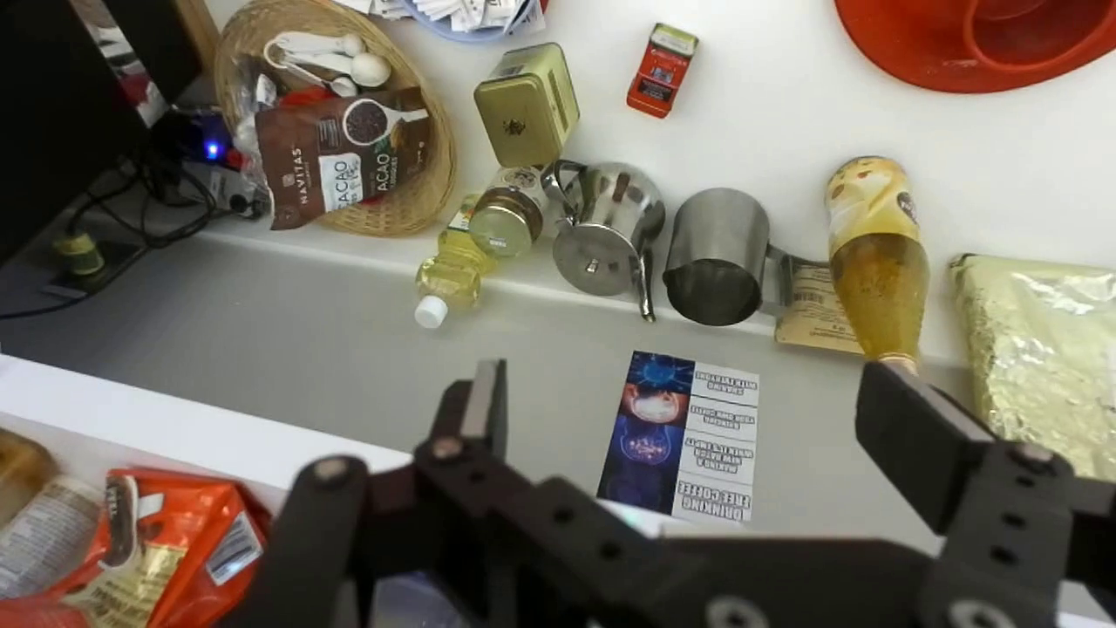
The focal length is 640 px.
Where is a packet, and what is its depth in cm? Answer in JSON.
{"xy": [343, 145], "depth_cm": 67.6}
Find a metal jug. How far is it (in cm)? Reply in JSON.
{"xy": [614, 206], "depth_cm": 65.3}
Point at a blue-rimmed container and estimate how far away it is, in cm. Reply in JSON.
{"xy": [490, 33], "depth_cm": 59.0}
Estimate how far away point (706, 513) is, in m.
0.560
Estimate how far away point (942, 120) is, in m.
0.595
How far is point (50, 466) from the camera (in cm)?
42.3
